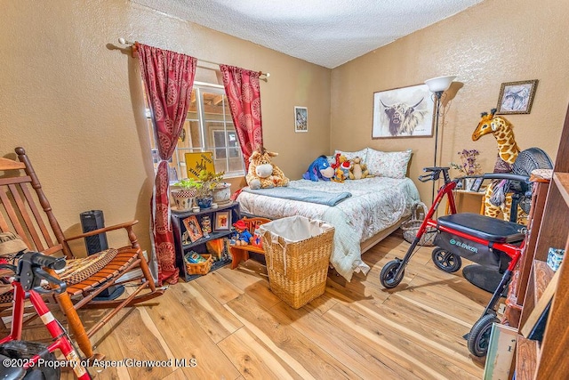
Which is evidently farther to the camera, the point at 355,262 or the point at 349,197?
the point at 349,197

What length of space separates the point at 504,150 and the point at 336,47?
217 centimetres

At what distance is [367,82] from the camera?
3.37 m

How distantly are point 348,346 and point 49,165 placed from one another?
7.52ft

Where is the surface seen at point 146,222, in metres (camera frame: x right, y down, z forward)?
(-1.24, 0.30, 2.15)

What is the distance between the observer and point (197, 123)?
251cm

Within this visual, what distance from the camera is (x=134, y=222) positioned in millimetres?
1641

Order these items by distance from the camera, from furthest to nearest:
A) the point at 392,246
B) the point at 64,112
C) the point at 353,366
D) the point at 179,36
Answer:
the point at 392,246 > the point at 179,36 > the point at 64,112 > the point at 353,366

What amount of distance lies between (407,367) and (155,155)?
2.41 meters

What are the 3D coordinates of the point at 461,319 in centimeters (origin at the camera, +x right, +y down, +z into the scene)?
(112, 82, 152)

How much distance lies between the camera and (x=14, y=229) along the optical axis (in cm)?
152

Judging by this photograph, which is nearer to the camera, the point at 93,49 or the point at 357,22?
the point at 93,49

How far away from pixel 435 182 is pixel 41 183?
148 inches

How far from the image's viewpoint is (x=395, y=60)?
10.1 feet

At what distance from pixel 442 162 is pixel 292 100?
2.04 meters

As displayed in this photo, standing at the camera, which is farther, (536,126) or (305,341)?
(536,126)

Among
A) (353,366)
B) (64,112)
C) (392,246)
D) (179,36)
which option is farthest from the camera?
(392,246)

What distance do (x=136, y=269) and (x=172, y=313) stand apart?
2.30 feet

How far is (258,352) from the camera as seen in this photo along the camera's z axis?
132 centimetres

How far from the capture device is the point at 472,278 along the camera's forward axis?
1920mm

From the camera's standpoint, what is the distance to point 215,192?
2186mm

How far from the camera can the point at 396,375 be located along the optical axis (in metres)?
1.17

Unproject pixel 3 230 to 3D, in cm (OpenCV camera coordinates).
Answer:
(-168, 24, 143)
